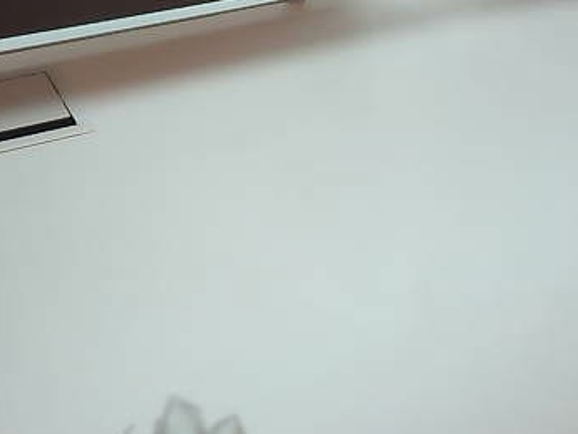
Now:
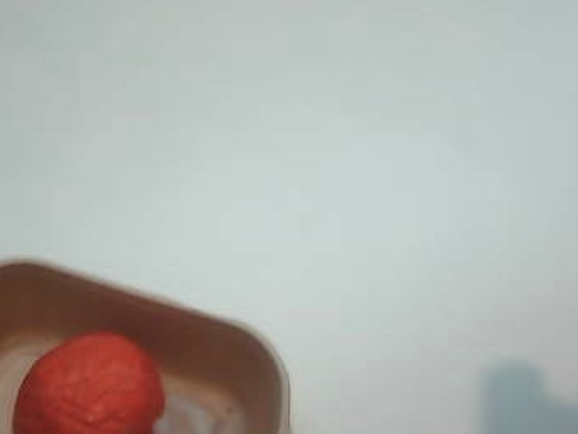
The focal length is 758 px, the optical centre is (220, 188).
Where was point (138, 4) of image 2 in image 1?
[104, 173]
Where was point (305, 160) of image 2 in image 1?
[268, 327]
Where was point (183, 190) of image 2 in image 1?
[145, 360]
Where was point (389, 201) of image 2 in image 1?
[353, 369]
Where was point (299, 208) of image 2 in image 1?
[263, 378]
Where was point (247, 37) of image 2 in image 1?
[209, 205]
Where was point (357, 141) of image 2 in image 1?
[320, 307]
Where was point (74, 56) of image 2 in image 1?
[39, 225]
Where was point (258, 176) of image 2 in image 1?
[222, 345]
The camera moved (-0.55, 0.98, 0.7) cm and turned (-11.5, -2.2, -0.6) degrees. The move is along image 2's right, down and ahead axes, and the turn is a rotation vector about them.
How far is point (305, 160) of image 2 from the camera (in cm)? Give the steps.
Match in image 1: (268, 327)
Lens distortion: small
Without the rotation = (268, 327) rotated by (11.5, 2.2, 0.6) degrees = (296, 174)
Parallax in y = 174 - 160 = 14 px
Pixels from centre = 174 - 188 = -14 px
Depth = (focal length * move down - pixels from centre * move ahead) / parallax = (758 * 0.98 - (-14) * 0.7) / 14 = (742.84 - (-9.8)) / 14 = 752.64 / 14 = 53.8 cm
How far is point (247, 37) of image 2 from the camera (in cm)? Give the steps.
Match in image 1: (209, 205)
Lens distortion: small
Without the rotation = (209, 205) rotated by (11.5, 2.2, 0.6) degrees = (239, 51)
Parallax in y = 51 - 37 = 14 px
Pixels from centre = 51 - 188 = -137 px
Depth = (focal length * move down - pixels from centre * move ahead) / parallax = (758 * 0.98 - (-137) * 0.7) / 14 = (742.84 - (-95.9)) / 14 = 838.74 / 14 = 59.9 cm
